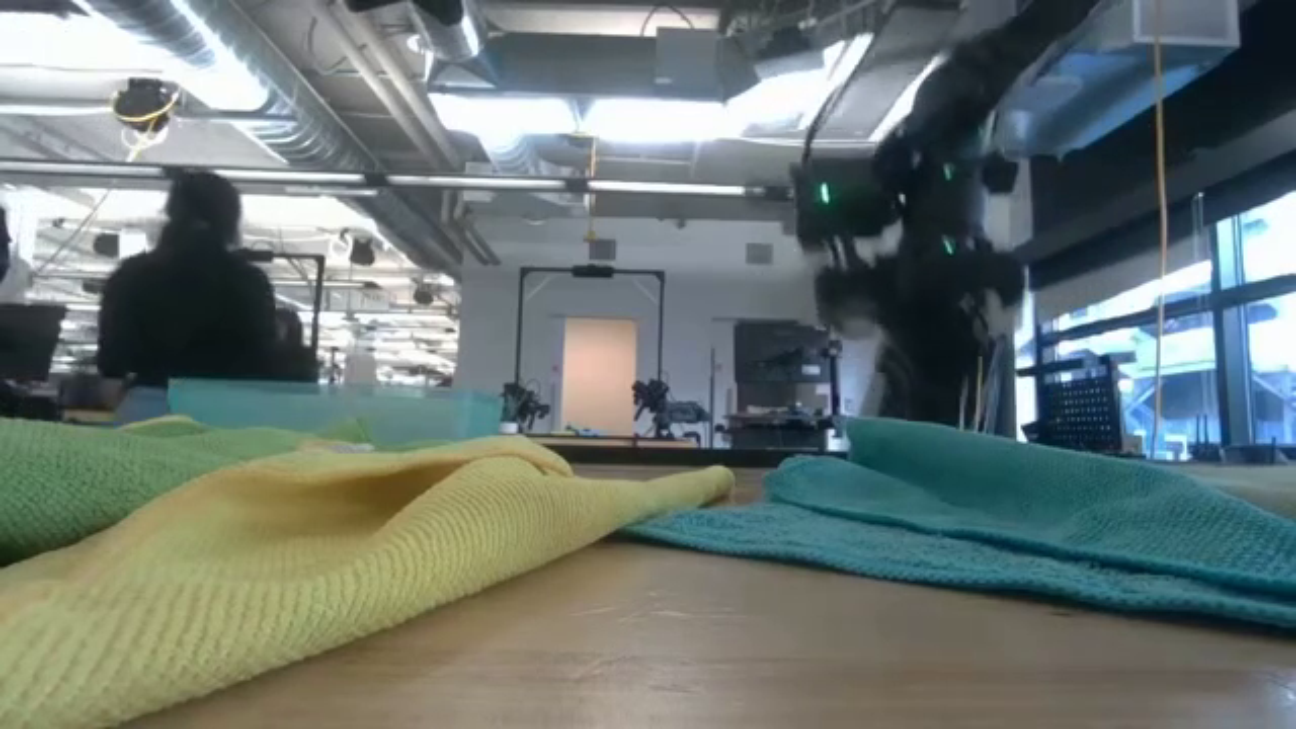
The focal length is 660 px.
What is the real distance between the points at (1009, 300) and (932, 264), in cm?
4.7
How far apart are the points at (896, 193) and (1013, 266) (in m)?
0.17
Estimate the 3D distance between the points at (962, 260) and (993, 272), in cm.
1.7
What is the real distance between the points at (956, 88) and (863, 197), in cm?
9.1
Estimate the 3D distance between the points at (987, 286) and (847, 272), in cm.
9.3
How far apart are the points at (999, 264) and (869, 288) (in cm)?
9.4
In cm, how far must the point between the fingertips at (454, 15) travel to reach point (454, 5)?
0.6
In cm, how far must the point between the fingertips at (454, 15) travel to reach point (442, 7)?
0.8
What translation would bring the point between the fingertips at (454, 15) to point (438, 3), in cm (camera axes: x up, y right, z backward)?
0.2, -0.7, 0.8
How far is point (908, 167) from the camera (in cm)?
50.1
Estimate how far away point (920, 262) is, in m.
0.38
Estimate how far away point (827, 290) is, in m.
0.46
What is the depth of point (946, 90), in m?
0.46
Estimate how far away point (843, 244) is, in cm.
44.7
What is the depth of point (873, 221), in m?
0.49
